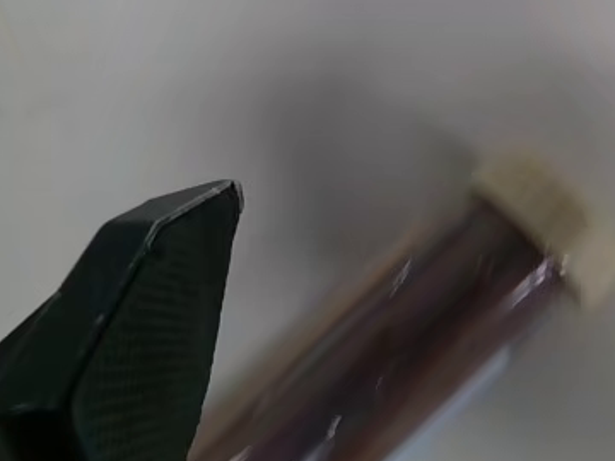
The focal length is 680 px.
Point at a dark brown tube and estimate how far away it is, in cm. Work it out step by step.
Pixel: (388, 354)
Edges: (296, 339), (397, 448)
Apparent size = sqrt((397 - 296)^2 + (448 - 339)^2) = 149 px
Actual size ≈ 2.8 cm
Distance from the camera = focal length * actual size / apparent size = 680 * 2.8 / 149 = 12.8 cm
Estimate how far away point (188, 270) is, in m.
0.08
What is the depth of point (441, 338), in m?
0.12
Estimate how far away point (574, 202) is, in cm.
12.8
